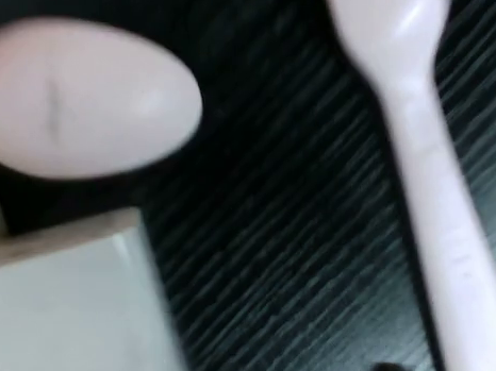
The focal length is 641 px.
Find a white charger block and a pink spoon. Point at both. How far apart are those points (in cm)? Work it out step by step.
White charger block: at (54, 350), depth ≈ 13.0 cm
Pink spoon: at (75, 95), depth ≈ 13.6 cm
Offset across the image ≈ 5.3 cm
Depth offset = 13.6 - 13.0 = 0.6 cm
Straight-line distance = sqrt(offset across the image^2 + depth offset^2) = sqrt(5.3^2 + 0.6^2) = 5.3 cm
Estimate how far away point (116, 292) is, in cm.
12.9
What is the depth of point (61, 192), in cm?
15.0
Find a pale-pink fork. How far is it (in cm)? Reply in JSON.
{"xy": [447, 223], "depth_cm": 16.4}
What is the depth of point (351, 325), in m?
0.166
